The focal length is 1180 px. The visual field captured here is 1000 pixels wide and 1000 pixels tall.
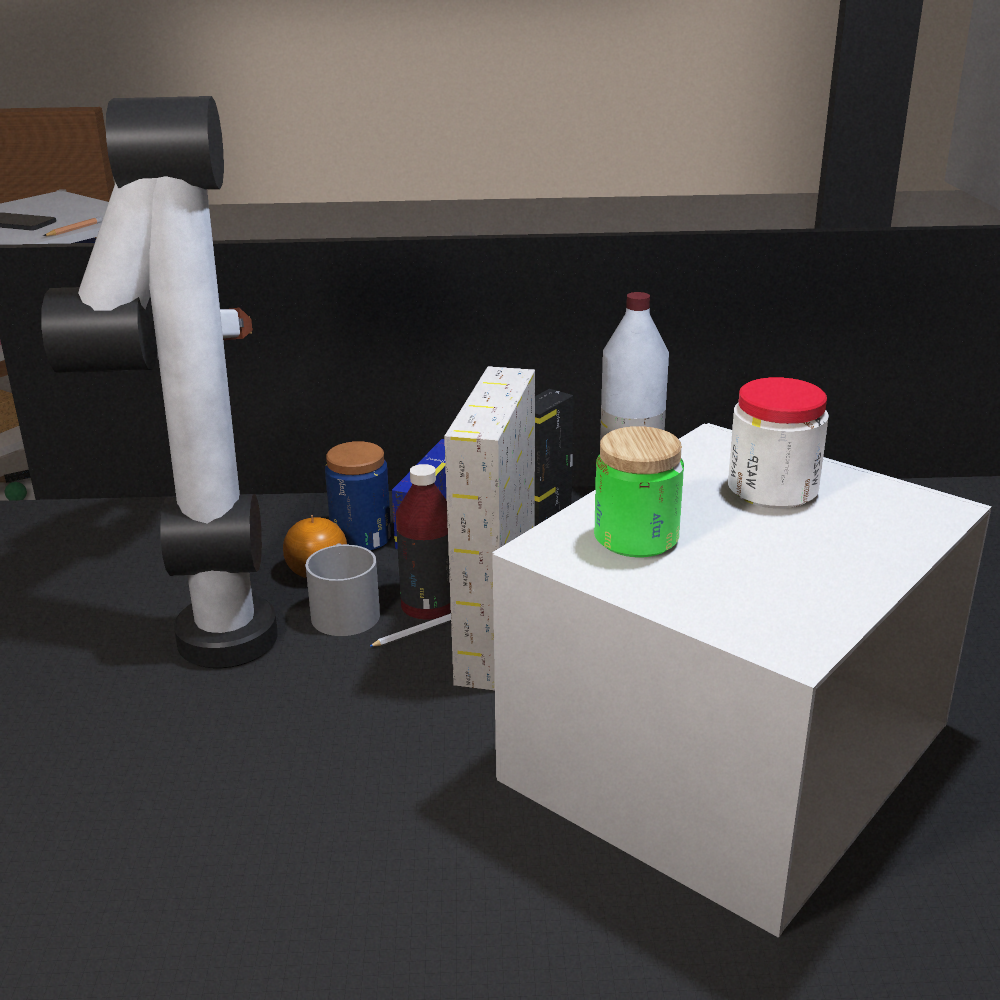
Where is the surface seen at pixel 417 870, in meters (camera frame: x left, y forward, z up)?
(0.075, 1.073, -0.336)

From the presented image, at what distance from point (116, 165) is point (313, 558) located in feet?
1.657

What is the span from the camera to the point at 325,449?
2.060m

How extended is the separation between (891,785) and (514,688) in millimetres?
387

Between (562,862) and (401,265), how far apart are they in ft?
3.659

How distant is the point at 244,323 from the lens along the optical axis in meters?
1.450

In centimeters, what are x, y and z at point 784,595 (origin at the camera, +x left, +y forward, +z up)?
(-23.9, 99.3, -8.0)

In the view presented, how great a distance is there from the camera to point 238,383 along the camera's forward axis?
199.8cm

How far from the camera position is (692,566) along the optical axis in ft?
3.399

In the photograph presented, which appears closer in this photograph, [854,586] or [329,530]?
[854,586]

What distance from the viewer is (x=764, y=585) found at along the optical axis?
1.007 m

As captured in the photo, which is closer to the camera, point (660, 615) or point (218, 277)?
point (660, 615)

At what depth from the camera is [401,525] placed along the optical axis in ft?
4.556

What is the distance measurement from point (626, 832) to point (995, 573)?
710mm

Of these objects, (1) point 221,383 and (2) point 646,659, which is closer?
(2) point 646,659

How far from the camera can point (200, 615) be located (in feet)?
4.431

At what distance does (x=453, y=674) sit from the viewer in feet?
4.299
